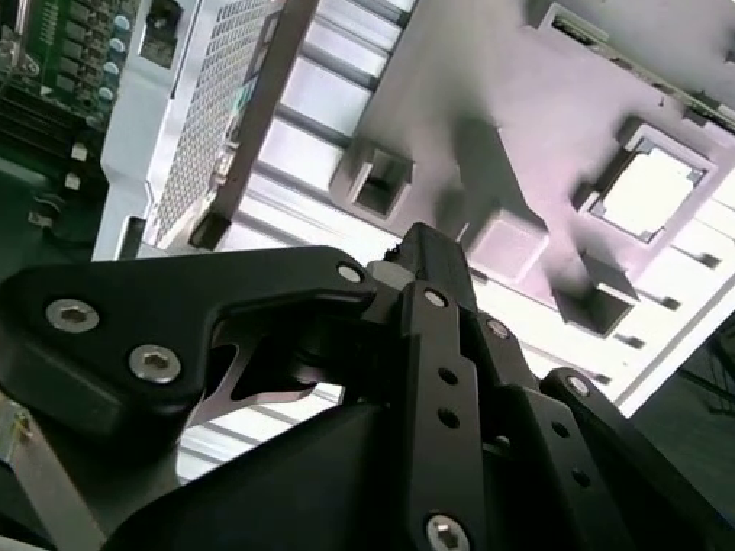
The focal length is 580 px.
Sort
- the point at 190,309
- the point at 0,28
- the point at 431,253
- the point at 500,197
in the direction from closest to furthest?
the point at 190,309, the point at 431,253, the point at 500,197, the point at 0,28

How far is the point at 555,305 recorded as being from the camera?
0.406 meters

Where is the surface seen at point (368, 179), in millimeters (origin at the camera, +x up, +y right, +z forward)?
(58, 1, 350)

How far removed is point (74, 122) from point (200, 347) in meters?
0.318

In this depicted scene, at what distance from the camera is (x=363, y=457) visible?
0.264ft

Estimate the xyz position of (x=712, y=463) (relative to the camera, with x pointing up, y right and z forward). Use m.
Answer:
(-0.529, 0.973, 1.556)

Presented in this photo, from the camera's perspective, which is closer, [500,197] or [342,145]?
[500,197]

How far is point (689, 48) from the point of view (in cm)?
31.4

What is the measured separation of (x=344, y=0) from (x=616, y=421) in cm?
28.3

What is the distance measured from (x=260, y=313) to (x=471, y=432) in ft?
0.133

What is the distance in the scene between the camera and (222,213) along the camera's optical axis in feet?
1.218

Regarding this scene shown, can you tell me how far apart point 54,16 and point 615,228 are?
1.131ft

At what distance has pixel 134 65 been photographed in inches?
7.16

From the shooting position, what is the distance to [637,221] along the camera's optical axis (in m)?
0.351

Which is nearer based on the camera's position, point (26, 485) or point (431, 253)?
point (26, 485)

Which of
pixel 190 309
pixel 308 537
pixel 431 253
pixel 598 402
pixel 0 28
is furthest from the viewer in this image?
pixel 0 28

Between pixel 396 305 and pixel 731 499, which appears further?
pixel 731 499

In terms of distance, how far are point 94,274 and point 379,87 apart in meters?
0.279

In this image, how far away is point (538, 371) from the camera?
441 mm

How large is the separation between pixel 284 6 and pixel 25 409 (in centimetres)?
28.2

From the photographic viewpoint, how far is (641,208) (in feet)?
1.135

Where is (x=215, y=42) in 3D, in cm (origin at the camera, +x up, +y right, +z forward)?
(8.3, -5.4, 21.0)

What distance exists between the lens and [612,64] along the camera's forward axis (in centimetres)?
32.2
